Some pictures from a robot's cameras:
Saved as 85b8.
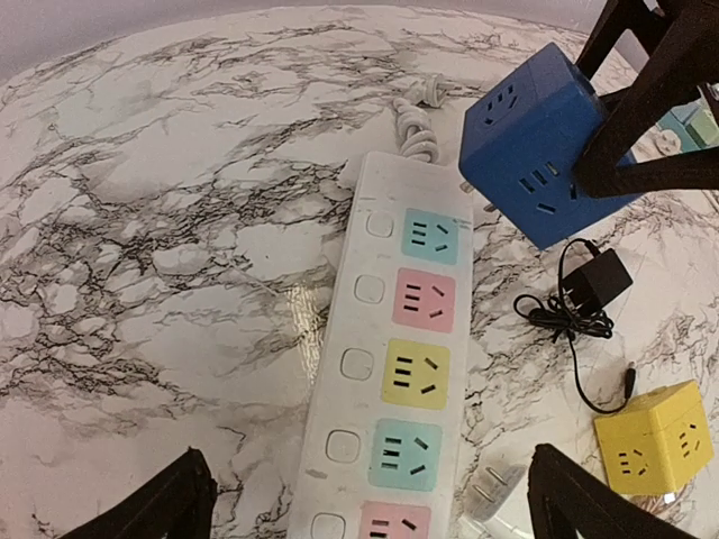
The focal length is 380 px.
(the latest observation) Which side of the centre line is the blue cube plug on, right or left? Right.
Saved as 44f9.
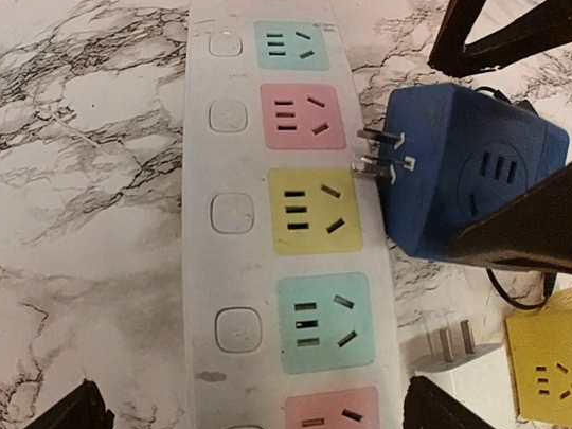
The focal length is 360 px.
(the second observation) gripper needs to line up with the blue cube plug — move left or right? Right.
